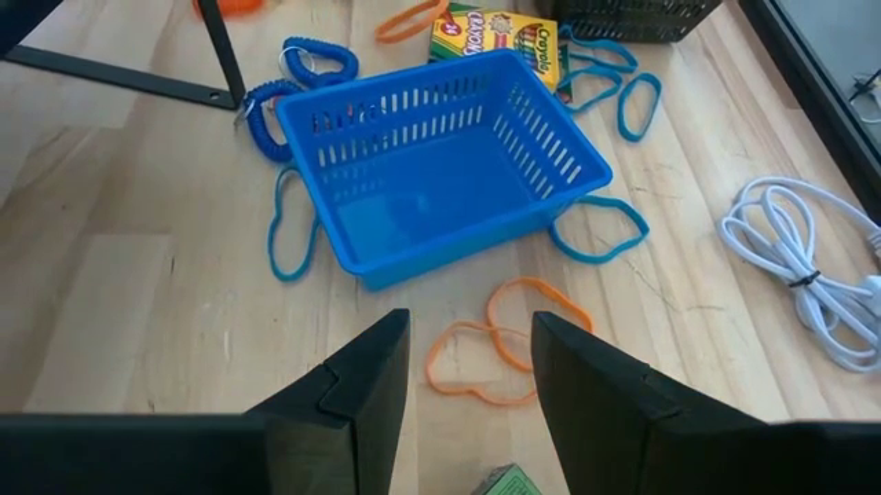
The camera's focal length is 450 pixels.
If you want to line up with the blue tray seen at 434,157, is it a left or a right move?
left

Forward gap along the gripper's axis between gripper tips and the blue tray seen at 434,157? Roughly is fine.
21 cm

